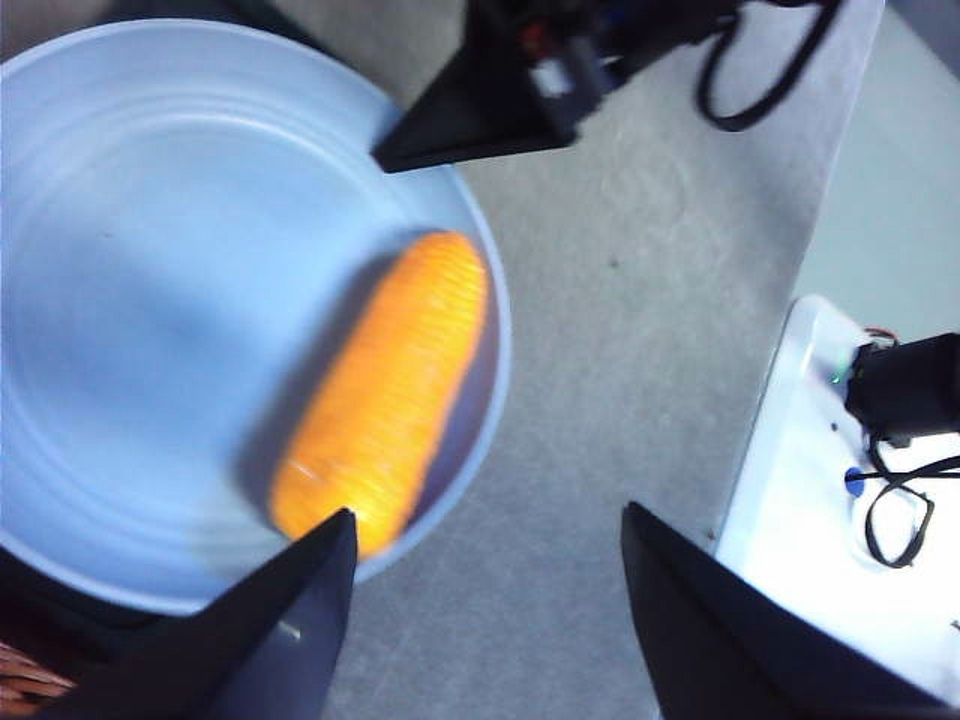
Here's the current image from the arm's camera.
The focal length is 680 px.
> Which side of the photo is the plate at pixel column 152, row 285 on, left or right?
Left.
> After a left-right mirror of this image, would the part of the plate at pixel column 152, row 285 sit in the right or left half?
Right.
